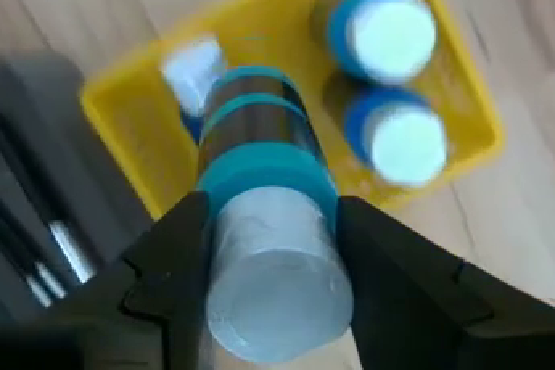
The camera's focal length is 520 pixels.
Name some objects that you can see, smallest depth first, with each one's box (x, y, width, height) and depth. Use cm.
- blue bottle with white cap: [323, 72, 124, 116], 18.0 cm
- blue bottle with white cap: [161, 37, 67, 105], 21.4 cm

